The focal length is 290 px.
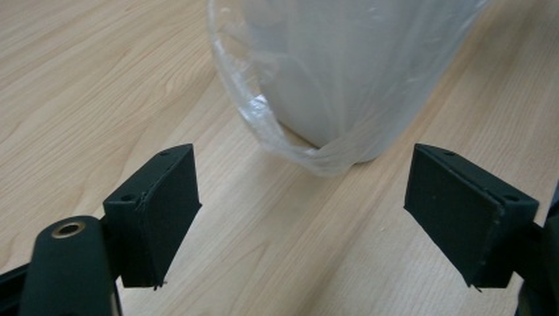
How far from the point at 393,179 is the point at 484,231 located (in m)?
0.124

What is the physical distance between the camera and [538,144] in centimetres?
19.9

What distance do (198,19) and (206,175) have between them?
19.4cm

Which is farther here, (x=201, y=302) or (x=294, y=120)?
(x=294, y=120)

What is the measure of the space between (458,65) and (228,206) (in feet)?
0.737

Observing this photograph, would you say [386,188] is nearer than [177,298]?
No

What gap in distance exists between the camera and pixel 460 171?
0.079m

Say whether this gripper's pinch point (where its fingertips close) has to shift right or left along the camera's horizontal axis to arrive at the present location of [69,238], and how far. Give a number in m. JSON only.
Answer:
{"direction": "left", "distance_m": 0.055}

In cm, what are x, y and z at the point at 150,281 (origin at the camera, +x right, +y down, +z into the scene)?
(-3.3, 3.2, 7.3)

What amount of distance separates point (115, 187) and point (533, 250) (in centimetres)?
22.0

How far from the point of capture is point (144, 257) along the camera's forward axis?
0.233ft

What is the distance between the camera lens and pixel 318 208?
183mm

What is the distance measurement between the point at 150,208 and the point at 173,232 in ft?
0.049

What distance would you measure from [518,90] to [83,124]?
0.353 metres

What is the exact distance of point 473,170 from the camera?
3.13 inches

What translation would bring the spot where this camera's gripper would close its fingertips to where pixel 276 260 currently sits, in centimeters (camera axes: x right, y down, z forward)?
(-1.2, 5.2, 5.4)

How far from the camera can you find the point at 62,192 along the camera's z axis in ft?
0.658

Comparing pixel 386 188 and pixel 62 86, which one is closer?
pixel 386 188

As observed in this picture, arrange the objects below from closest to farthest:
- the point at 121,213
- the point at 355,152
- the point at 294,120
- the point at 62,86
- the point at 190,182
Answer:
the point at 121,213
the point at 190,182
the point at 355,152
the point at 294,120
the point at 62,86

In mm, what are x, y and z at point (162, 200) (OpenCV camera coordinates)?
(-32, 12, 77)

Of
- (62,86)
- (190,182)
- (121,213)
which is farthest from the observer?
(62,86)

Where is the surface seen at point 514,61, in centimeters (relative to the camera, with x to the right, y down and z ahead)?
(20.1, -8.3, 24.3)

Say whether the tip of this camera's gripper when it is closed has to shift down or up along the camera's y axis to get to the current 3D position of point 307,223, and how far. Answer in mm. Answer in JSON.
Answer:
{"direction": "down", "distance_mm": 33}

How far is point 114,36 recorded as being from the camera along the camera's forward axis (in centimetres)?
29.6

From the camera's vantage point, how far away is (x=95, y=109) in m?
0.241

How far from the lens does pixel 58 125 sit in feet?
0.768

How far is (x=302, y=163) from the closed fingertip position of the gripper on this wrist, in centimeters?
8.2
